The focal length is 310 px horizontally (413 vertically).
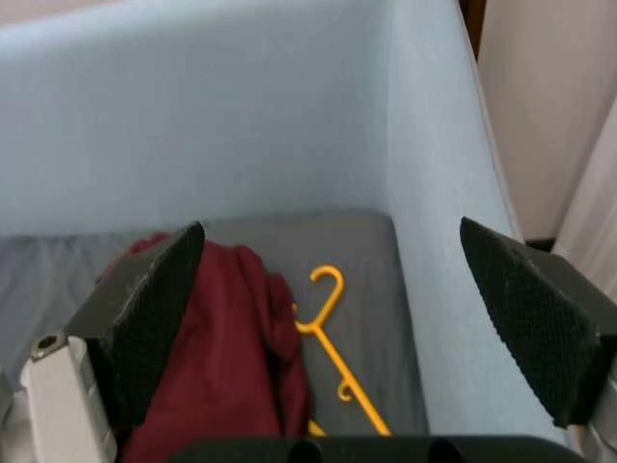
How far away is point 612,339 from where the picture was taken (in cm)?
6.8

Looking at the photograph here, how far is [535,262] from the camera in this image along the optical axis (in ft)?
0.29

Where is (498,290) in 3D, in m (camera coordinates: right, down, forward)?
(0.062, 0.014, 0.099)

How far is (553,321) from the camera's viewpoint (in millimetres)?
79

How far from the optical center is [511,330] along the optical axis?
95 millimetres

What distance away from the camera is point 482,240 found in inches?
4.20

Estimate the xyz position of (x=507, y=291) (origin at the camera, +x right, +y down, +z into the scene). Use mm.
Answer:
(62, 13, 95)

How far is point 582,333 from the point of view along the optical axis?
0.234 ft

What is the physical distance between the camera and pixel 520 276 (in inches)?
3.53

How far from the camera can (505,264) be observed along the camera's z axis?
0.314 ft

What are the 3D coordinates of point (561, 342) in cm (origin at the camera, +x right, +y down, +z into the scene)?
(6.4, 2.0, 7.7)

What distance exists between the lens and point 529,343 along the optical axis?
88 millimetres
